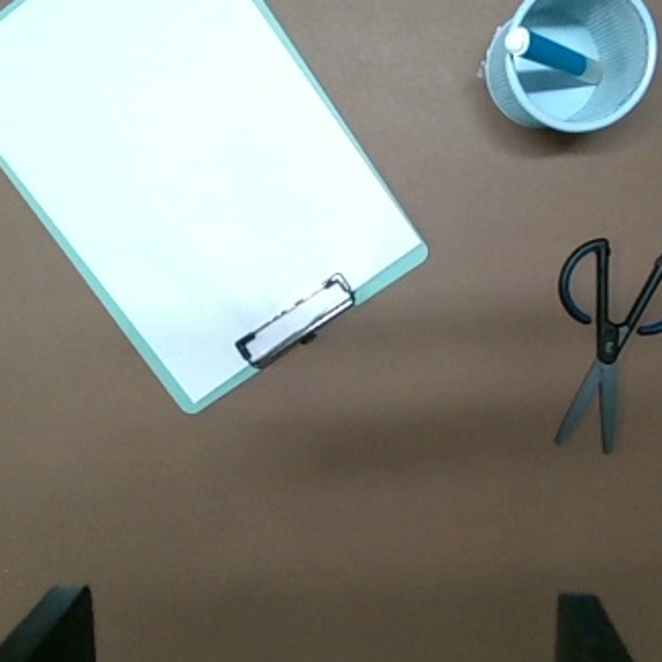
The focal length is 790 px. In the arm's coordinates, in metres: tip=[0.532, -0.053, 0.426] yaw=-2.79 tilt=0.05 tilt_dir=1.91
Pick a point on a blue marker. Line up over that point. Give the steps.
Blue marker: at (555, 51)
Going straight down, the gripper lands at: (363, 312)
Gap right in the picture ≈ 0.121 m
Gap up in the picture ≈ 0.172 m
Picture right, in the arm's axes = (cos(yaw), sin(yaw)) = (cos(-2.79), sin(-2.79)) = (-0.939, -0.344)
Picture up, in the arm's axes = (-sin(yaw), cos(yaw)) = (0.344, -0.939)
Move = gap right × picture right + gap up × picture up = 0.121 × (-0.939, -0.344) + 0.172 × (0.344, -0.939) = (-0.054, -0.203) m
New position = tip + move = (0.532, -0.053) + (-0.054, -0.203) = (0.478, -0.256) m
Distance to move = √((-0.054)² + (-0.203)²) = 0.210 m
Lined up to begin with (within 0.02 m)? 0.210 ≥ 0.02, so no
